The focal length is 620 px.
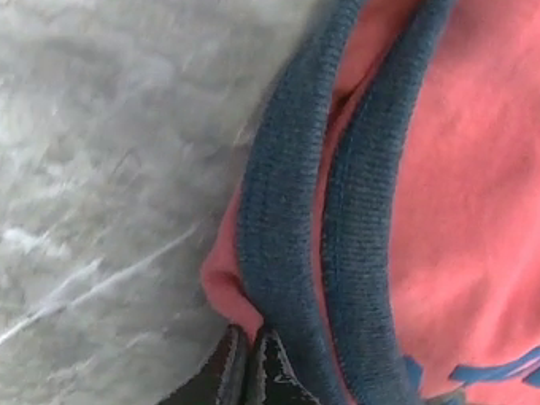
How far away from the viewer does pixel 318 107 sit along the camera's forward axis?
12.8 cm

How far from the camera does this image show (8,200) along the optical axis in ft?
0.409

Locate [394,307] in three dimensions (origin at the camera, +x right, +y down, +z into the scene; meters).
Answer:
(0.031, 0.026, 0.153)

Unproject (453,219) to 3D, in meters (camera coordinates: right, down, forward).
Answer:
(0.044, 0.004, 0.150)

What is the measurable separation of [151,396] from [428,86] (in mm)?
98

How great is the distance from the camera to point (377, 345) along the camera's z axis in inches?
5.71

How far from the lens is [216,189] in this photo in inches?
5.42

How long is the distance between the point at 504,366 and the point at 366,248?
0.063 metres

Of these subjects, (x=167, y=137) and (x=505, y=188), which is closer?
(x=167, y=137)

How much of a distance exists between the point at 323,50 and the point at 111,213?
0.055 m

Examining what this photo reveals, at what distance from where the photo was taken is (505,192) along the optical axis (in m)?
0.152

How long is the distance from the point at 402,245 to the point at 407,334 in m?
0.025

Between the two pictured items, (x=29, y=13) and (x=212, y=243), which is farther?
(x=212, y=243)

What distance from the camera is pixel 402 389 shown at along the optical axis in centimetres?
15.3

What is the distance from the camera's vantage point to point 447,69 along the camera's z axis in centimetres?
14.1

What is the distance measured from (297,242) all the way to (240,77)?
0.036m

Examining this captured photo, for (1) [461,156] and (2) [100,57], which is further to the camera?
(1) [461,156]

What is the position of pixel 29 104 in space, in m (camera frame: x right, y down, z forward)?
(-0.045, -0.018, 0.120)

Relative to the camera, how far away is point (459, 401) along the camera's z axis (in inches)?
6.87

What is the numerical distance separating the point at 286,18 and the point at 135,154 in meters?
0.041

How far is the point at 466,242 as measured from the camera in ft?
0.498
